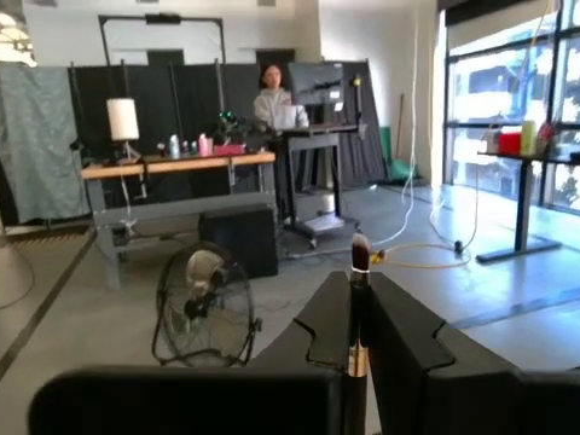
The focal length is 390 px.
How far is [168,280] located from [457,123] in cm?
420.9

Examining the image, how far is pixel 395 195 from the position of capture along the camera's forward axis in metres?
4.809

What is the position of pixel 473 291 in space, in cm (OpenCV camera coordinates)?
(111.6, 45.2, 229.6)

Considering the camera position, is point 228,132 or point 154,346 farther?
point 228,132

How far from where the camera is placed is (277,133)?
10.313 feet

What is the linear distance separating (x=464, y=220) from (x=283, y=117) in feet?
6.438

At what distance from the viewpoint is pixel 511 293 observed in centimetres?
223.4

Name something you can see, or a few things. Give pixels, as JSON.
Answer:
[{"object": "thin dark brush", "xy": [357, 260]}]

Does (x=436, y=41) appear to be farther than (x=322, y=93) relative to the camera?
Yes

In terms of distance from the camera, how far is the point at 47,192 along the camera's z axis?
4250 mm

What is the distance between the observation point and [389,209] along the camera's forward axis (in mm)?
4206

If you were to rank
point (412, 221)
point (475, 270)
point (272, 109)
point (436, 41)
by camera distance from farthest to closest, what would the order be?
point (436, 41), point (412, 221), point (272, 109), point (475, 270)

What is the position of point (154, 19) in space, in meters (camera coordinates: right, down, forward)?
(-1.093, -1.600, 3.246)

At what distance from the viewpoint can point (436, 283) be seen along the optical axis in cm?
244.4

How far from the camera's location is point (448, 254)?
2887 mm

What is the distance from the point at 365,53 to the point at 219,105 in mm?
1957

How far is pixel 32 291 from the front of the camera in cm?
278.6

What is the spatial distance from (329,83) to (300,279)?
1582 millimetres
